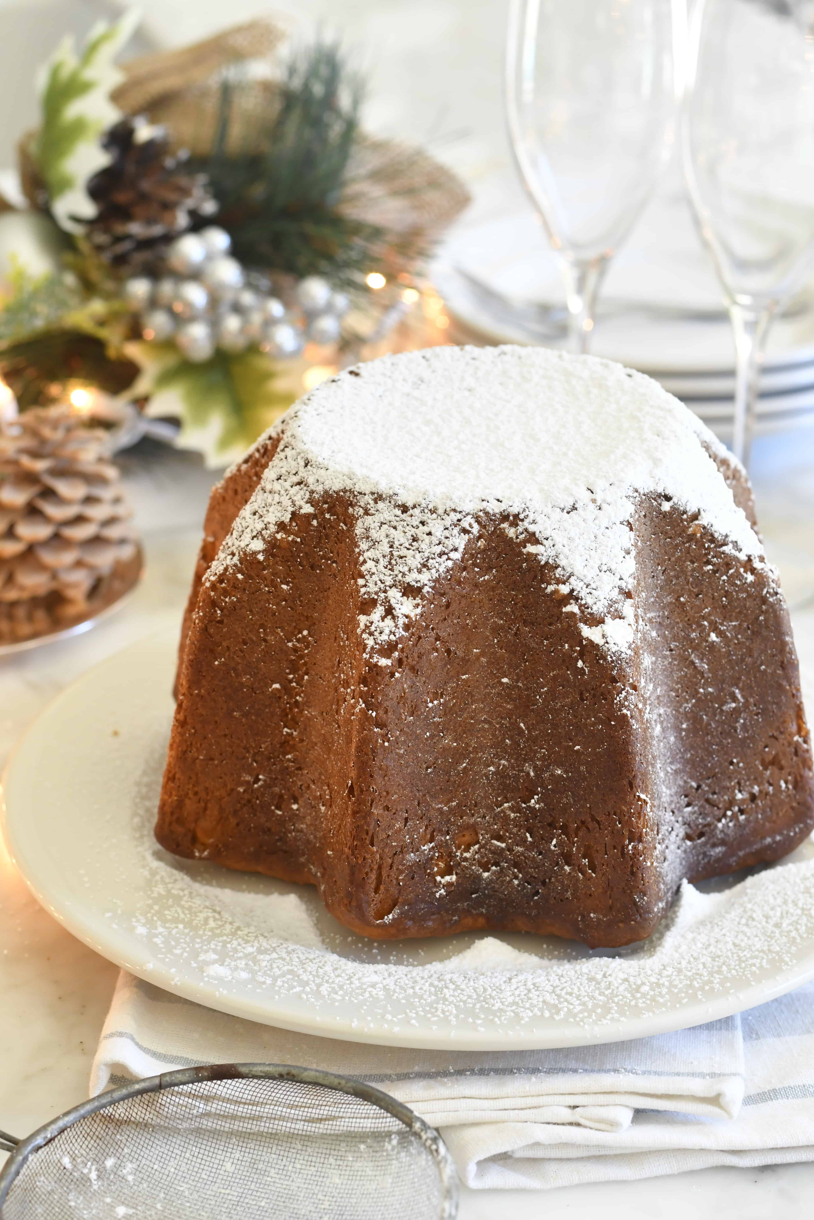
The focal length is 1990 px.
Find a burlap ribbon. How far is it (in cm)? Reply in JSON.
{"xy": [252, 51], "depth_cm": 109.6}
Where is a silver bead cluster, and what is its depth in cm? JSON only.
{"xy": [227, 303], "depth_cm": 101.7}
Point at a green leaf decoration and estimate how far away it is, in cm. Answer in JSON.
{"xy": [77, 118], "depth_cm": 102.3}
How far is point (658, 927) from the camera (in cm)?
71.6
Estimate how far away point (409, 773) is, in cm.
71.0
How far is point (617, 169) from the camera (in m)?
0.904
